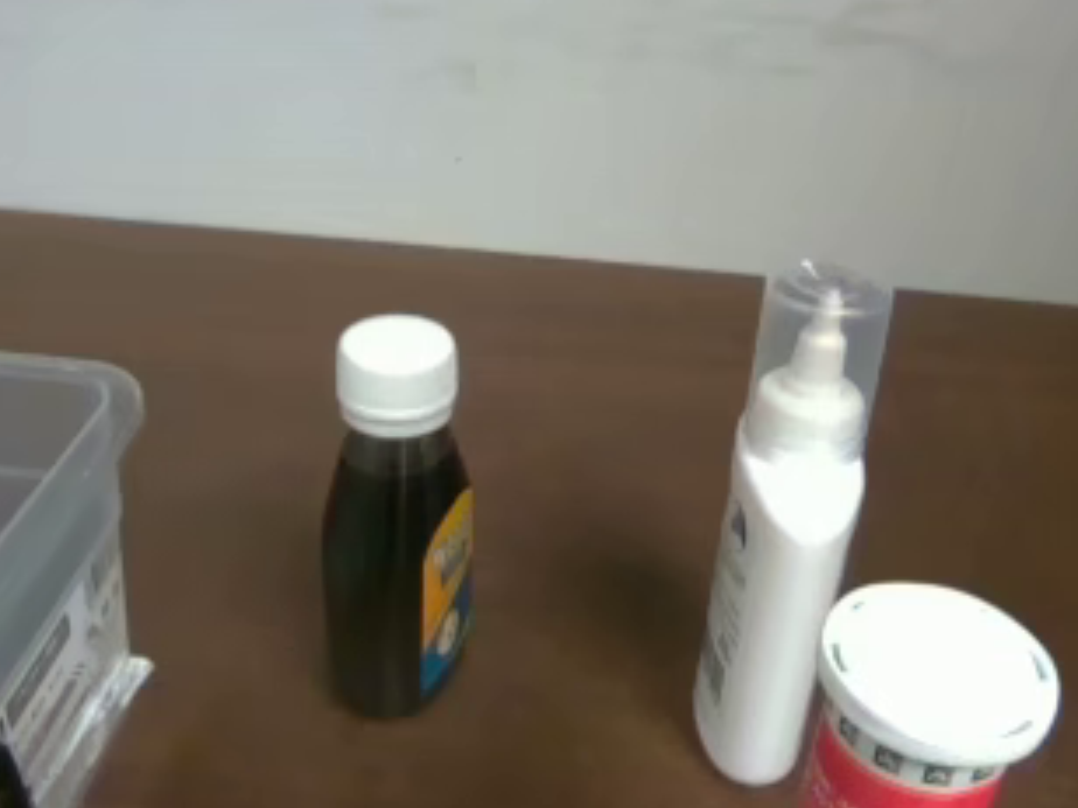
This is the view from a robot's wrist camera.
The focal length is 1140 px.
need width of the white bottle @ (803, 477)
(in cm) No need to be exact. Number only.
3

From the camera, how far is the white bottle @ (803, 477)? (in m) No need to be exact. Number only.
0.27

